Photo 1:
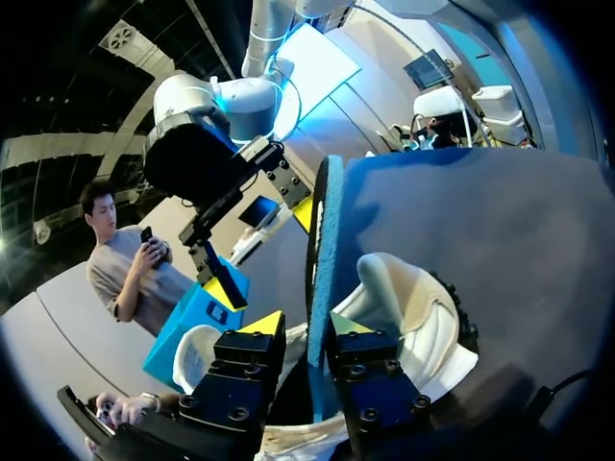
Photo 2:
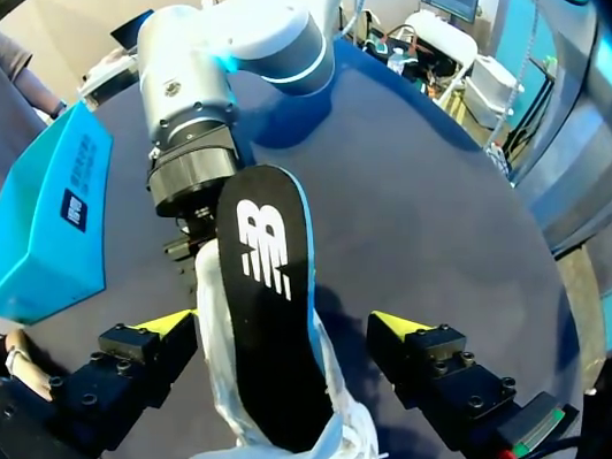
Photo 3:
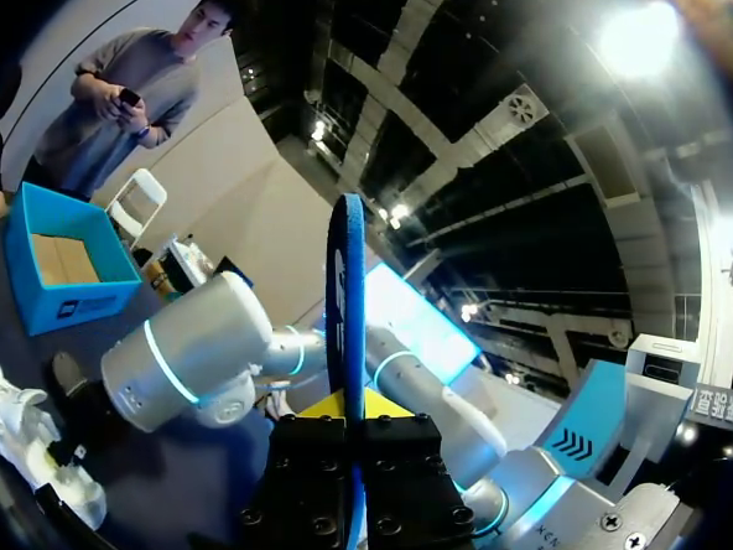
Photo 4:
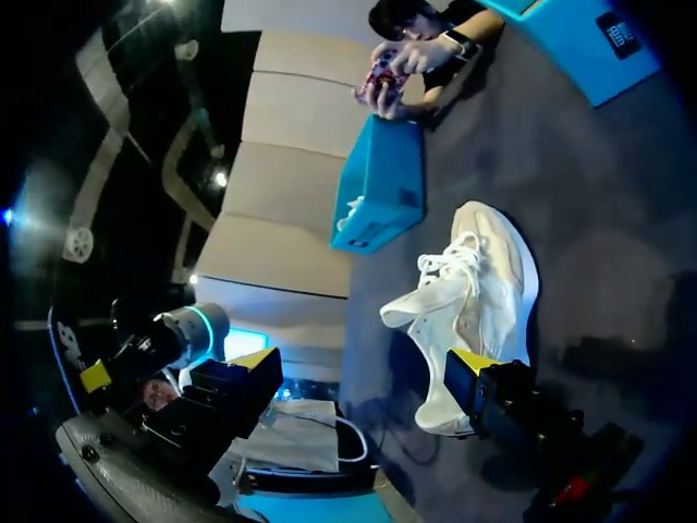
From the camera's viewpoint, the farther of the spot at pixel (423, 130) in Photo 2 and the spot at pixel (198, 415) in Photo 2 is the spot at pixel (423, 130) in Photo 2.
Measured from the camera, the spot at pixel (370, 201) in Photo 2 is 295 mm away.
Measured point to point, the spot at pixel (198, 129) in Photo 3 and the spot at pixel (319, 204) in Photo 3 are 1378 mm apart.
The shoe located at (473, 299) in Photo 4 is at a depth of 193 mm.
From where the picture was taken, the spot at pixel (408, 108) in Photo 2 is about 373 mm away.
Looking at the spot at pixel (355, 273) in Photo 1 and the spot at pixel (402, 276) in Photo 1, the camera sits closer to the spot at pixel (402, 276) in Photo 1.
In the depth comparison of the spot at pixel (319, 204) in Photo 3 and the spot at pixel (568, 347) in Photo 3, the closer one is the spot at pixel (319, 204) in Photo 3.
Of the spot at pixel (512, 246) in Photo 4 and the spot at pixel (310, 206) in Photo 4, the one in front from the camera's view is the spot at pixel (512, 246) in Photo 4.
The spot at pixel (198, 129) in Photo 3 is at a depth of 1689 mm.
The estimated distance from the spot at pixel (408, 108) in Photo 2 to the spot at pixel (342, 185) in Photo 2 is 225 mm.
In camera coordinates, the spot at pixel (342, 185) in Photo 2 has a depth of 306 mm.
